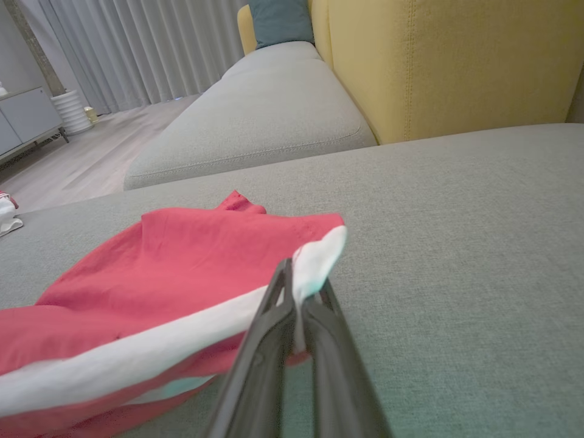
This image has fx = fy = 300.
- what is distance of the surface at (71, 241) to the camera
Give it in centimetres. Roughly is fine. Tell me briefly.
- 34cm or so.
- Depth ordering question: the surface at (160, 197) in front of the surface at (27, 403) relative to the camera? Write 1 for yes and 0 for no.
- 0
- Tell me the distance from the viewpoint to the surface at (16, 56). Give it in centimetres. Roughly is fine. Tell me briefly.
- Approximately 284cm.
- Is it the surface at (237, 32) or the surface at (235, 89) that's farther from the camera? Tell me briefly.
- My answer is the surface at (237, 32).
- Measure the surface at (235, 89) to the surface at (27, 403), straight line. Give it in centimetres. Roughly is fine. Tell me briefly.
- Around 107cm, point to point.
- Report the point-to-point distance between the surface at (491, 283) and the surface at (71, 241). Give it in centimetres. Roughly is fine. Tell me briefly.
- About 41cm.
